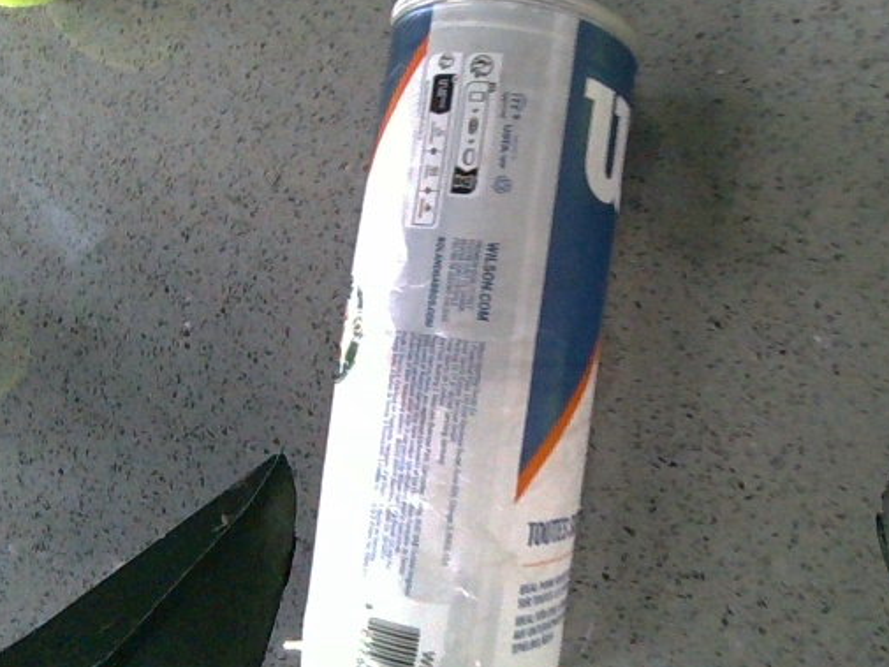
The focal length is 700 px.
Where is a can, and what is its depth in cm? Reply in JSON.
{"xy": [456, 446], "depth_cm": 17.5}
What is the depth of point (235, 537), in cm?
8.2
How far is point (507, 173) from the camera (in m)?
0.178
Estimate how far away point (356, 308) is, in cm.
19.1
